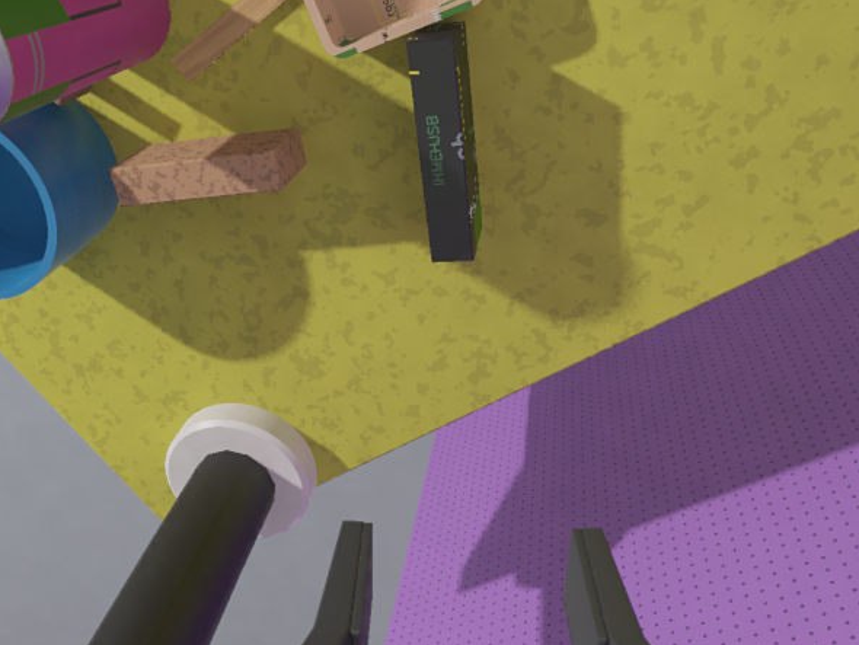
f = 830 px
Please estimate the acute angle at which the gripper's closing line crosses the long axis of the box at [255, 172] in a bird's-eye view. 10 degrees.
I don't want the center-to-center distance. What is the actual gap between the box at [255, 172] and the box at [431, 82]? 65mm.
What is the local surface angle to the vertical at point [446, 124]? 90 degrees.
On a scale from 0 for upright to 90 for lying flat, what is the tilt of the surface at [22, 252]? 2 degrees.
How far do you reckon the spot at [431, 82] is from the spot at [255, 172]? 91mm.
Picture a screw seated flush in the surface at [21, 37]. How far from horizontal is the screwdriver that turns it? 0 degrees.
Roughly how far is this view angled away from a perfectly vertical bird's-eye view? 30 degrees.
